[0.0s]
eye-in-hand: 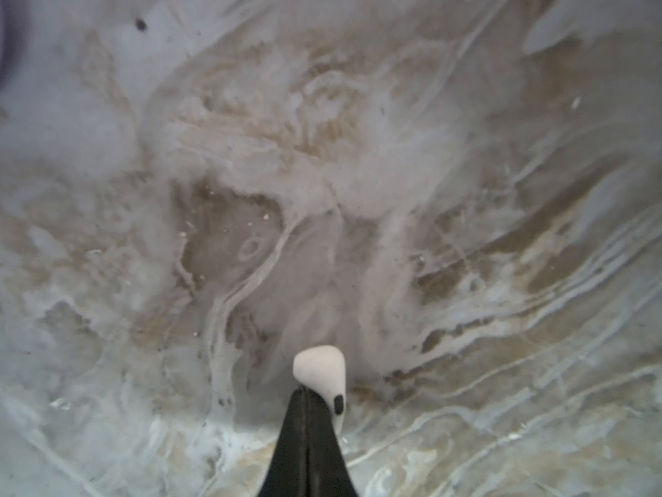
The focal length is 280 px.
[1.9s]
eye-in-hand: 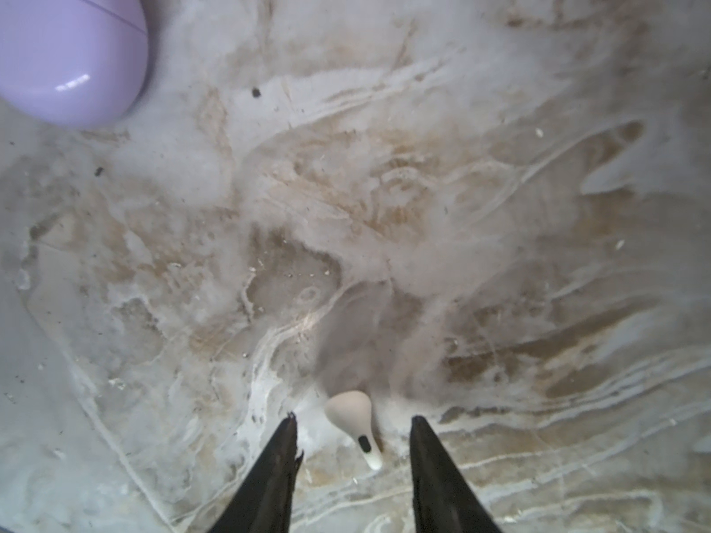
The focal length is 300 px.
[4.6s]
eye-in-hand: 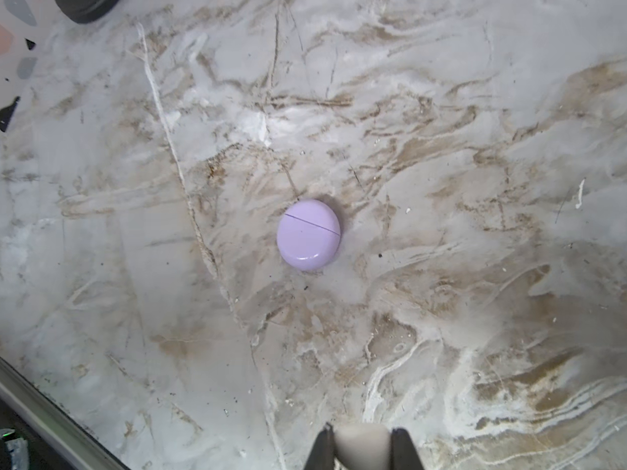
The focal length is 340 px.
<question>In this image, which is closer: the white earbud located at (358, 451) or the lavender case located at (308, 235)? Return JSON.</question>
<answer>{"result": "white earbud"}</answer>
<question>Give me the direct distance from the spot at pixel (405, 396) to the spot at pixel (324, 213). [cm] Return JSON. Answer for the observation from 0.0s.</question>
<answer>{"result_cm": 6.7}</answer>
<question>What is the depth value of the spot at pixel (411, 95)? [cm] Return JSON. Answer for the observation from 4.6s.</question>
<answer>{"result_cm": 26.2}</answer>
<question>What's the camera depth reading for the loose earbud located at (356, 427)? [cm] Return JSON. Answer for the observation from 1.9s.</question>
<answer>{"result_cm": 11.2}</answer>
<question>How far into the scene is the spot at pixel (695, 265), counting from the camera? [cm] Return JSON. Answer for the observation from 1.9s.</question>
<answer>{"result_cm": 8.9}</answer>
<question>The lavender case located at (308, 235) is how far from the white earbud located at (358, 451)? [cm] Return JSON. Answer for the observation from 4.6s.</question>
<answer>{"result_cm": 17.7}</answer>
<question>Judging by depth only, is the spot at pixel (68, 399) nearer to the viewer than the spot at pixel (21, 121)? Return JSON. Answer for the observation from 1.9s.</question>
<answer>{"result": false}</answer>
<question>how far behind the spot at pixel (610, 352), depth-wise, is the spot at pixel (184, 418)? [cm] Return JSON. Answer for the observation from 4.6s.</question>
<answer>{"result_cm": 11.6}</answer>
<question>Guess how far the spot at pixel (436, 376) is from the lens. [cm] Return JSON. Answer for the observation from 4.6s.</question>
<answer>{"result_cm": 20.9}</answer>
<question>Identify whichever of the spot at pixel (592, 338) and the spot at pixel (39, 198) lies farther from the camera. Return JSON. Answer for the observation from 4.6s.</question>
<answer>{"result": "spot at pixel (39, 198)"}</answer>
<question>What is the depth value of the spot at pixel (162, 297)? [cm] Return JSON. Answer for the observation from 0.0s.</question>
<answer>{"result_cm": 8.7}</answer>
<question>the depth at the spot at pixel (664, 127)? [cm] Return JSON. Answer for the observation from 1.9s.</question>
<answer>{"result_cm": 8.2}</answer>
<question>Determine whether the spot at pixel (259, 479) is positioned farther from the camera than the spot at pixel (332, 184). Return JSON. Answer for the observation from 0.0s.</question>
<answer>{"result": true}</answer>
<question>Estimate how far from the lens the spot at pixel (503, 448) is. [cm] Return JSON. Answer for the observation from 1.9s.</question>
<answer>{"result_cm": 11.0}</answer>
